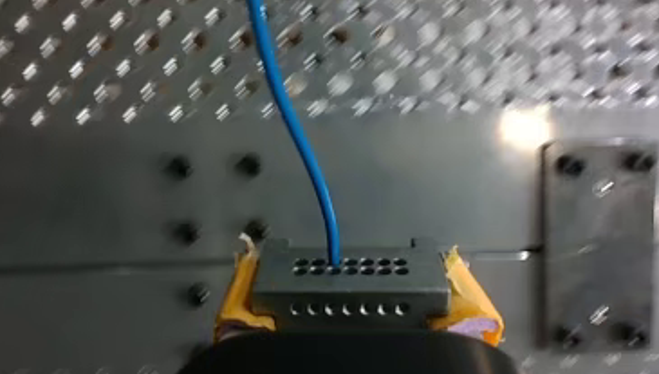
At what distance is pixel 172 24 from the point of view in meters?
0.23

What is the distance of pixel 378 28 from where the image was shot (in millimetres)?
231

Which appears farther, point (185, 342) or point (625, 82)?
point (185, 342)

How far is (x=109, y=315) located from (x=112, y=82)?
105 mm

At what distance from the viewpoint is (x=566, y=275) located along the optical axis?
0.801ft

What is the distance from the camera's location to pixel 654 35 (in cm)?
23.1

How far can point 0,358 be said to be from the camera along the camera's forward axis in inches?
10.11

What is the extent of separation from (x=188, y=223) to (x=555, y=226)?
0.16 meters

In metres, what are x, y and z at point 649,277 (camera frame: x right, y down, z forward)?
(0.144, 0.041, 0.242)

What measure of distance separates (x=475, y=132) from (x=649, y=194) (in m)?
0.08

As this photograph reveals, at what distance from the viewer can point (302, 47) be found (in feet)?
0.76

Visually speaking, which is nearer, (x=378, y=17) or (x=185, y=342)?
(x=378, y=17)

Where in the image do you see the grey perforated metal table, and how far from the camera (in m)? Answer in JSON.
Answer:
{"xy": [524, 127], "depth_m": 0.237}

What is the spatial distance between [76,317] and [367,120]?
16.1 cm

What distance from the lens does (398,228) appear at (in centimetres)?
24.5

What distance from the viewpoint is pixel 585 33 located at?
231mm

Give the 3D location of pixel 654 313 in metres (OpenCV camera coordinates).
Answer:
(0.148, 0.058, 0.244)
